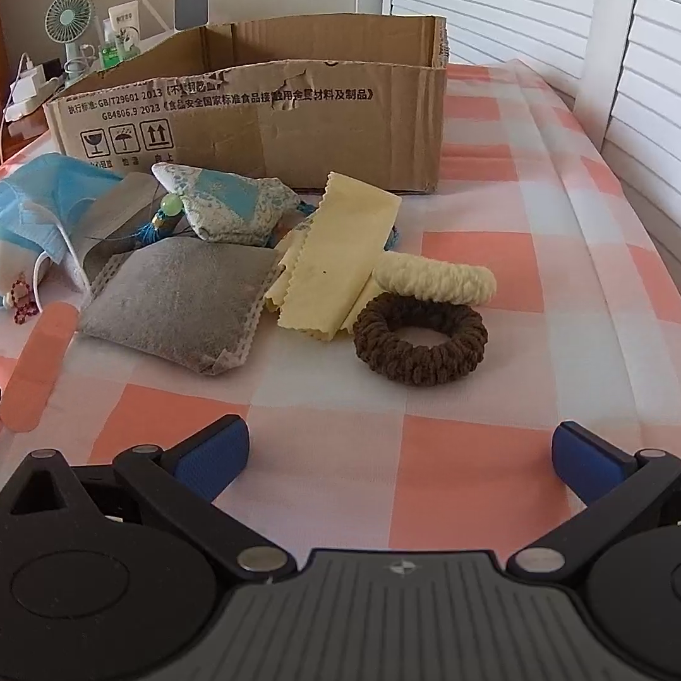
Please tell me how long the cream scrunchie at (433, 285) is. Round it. 5 centimetres
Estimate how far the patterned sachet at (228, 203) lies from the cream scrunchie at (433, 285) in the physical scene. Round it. 10 centimetres
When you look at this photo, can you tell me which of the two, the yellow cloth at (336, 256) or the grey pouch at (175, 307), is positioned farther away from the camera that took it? the yellow cloth
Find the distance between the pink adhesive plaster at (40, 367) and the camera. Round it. 16 centimetres
